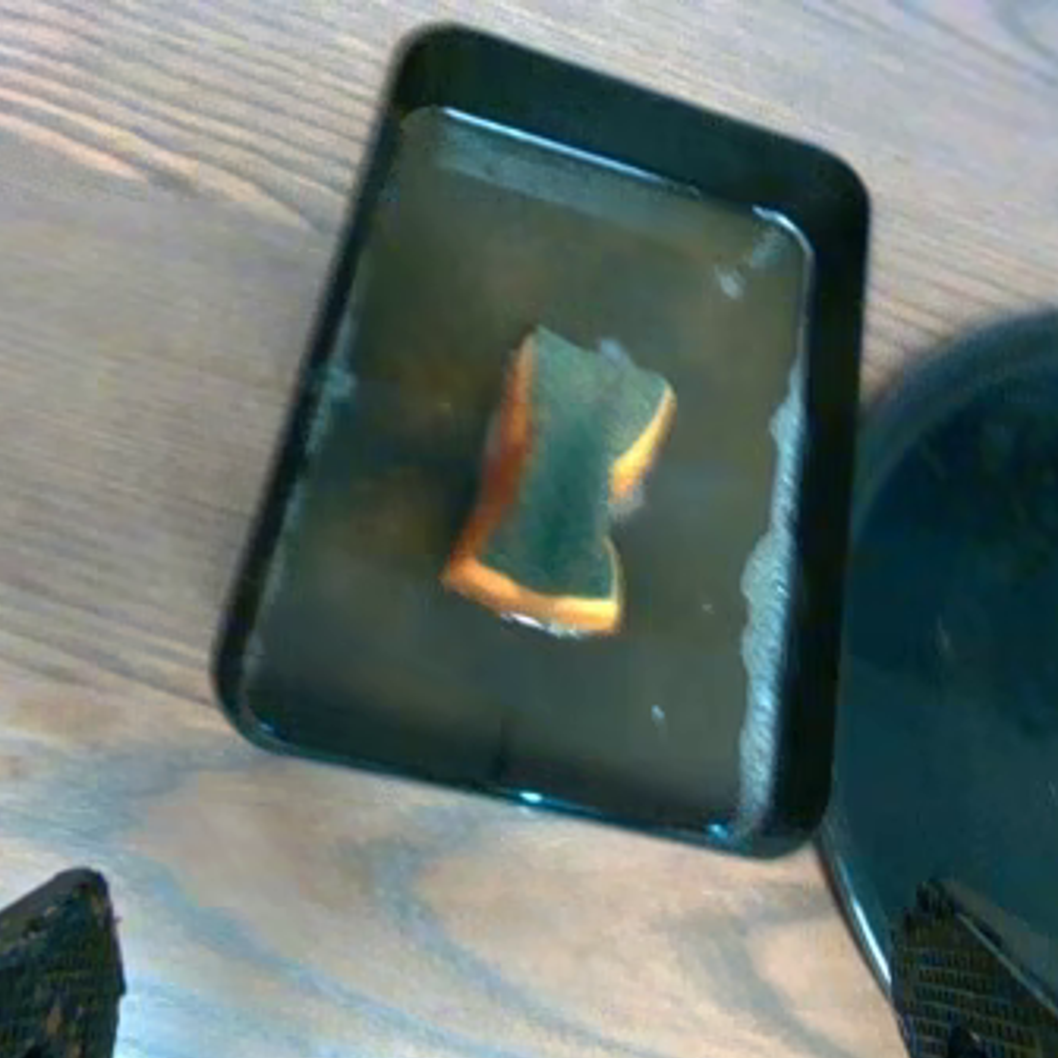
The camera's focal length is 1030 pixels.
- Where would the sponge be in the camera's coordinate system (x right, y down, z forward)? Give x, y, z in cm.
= (2.6, -5.2, 33.7)
